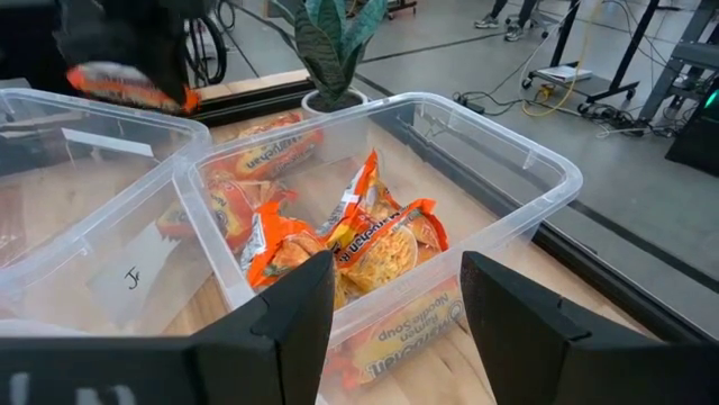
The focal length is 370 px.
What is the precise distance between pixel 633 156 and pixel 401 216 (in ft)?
9.10

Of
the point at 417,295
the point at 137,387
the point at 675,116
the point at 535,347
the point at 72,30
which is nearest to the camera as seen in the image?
the point at 137,387

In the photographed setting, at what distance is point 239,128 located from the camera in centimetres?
60.7

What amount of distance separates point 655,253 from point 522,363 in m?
2.17

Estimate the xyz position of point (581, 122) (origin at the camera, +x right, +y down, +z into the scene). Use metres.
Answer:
(1.700, -0.648, 2.810)

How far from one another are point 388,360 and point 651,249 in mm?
2033

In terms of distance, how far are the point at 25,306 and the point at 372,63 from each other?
3842 mm

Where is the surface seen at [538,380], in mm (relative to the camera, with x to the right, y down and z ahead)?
(32, 32, 66)

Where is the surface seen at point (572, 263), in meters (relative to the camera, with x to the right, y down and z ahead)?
(0.218, 0.060, 0.376)

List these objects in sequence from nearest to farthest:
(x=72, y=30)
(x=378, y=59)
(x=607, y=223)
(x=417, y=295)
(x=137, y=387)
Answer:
(x=137, y=387), (x=417, y=295), (x=72, y=30), (x=607, y=223), (x=378, y=59)

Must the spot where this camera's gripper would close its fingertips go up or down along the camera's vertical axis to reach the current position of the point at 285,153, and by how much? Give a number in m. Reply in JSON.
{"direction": "up", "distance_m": 0.066}

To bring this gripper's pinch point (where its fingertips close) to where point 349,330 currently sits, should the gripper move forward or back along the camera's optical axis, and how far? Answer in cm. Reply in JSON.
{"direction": "forward", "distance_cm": 6.2}

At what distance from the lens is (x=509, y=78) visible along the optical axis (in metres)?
3.49

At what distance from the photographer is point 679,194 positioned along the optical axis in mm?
2112

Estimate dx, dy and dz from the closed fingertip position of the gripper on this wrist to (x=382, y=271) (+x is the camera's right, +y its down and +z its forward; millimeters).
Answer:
(5, 32, 168)

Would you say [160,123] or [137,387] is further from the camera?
[160,123]

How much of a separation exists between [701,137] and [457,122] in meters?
2.83

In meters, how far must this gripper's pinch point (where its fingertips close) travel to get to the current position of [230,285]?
0.11

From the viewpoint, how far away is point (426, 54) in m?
3.97

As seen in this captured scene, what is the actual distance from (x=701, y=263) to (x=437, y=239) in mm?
2061

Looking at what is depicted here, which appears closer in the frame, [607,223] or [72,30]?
[72,30]

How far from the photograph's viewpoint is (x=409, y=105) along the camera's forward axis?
0.38m

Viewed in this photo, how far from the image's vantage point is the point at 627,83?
3.18 m

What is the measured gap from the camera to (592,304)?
0.35 metres

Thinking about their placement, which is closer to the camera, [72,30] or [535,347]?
[535,347]

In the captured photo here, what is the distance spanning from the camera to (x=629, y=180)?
2.21 metres

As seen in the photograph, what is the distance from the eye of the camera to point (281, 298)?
0.243 feet
